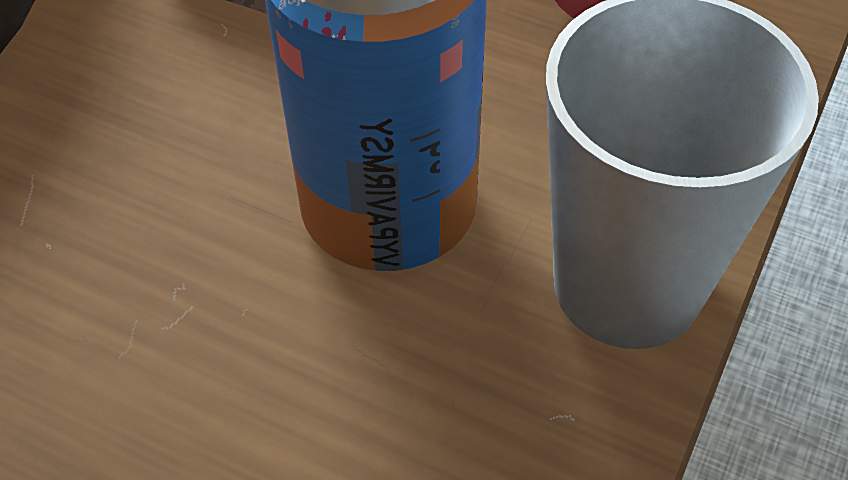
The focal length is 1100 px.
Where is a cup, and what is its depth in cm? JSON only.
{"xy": [671, 121], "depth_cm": 34.6}
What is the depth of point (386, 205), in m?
0.342
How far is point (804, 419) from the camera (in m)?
1.037
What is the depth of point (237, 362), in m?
0.358
